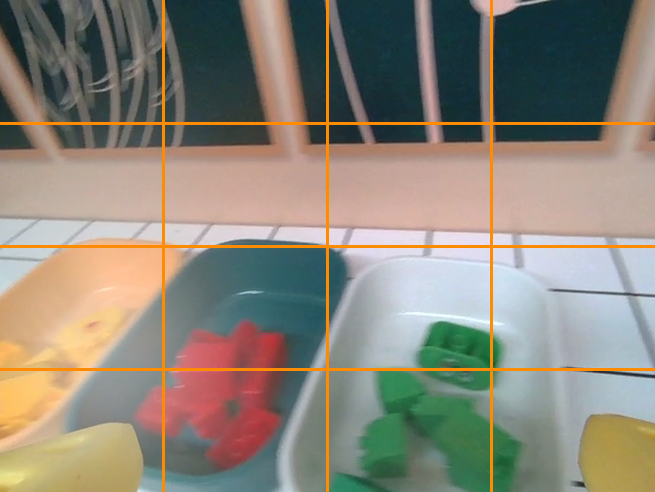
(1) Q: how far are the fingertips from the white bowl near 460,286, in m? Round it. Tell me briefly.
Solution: About 0.32 meters from the white bowl near 460,286.
